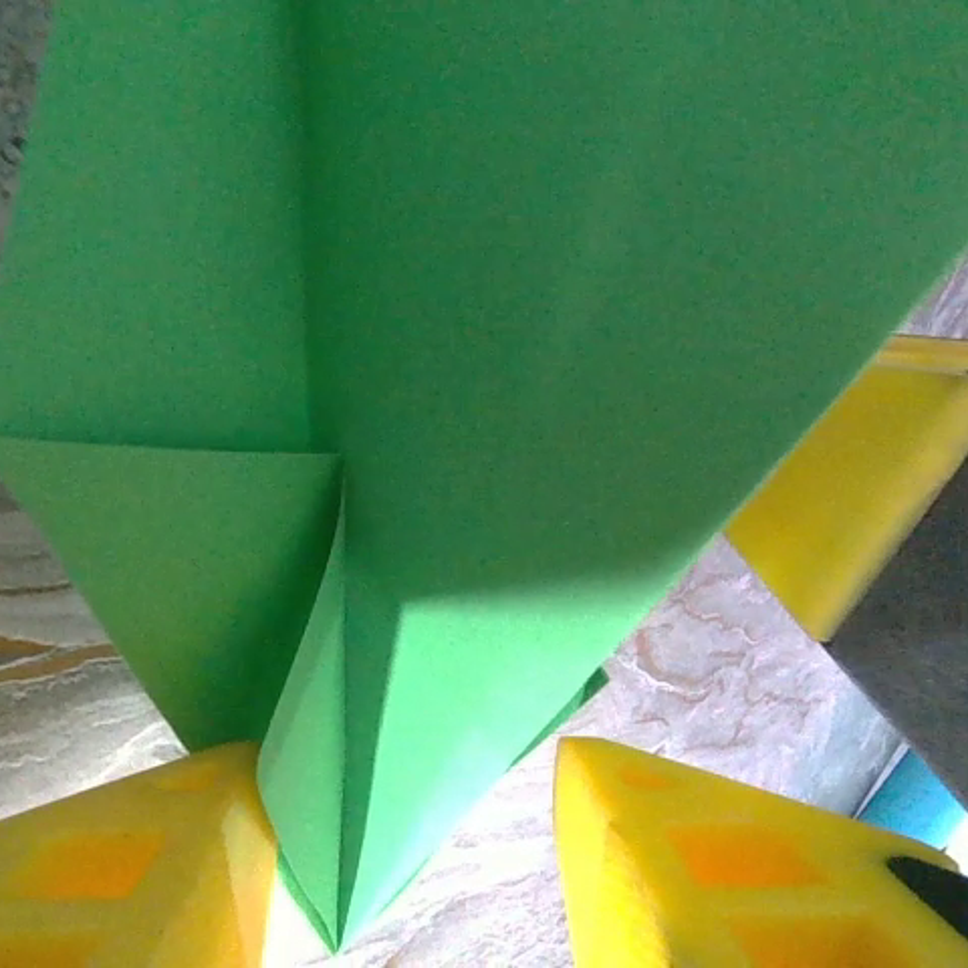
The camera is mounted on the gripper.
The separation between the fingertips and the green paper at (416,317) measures 2 inches.
